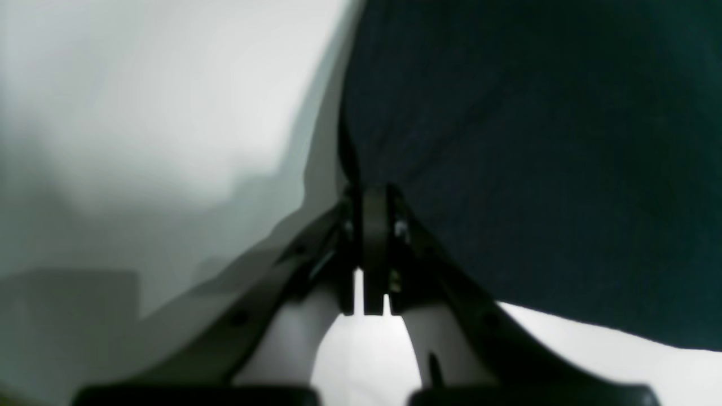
depth order the point at x=481, y=133 vs the point at x=43, y=185 - farther: The point at x=481, y=133
camera-nearest of the dark cloth @ x=536, y=141 and the point at x=175, y=145: The point at x=175, y=145
camera range to the point at x=157, y=117: 10.8 cm
farther from viewpoint the point at x=198, y=248 vs the point at x=562, y=305: The point at x=562, y=305
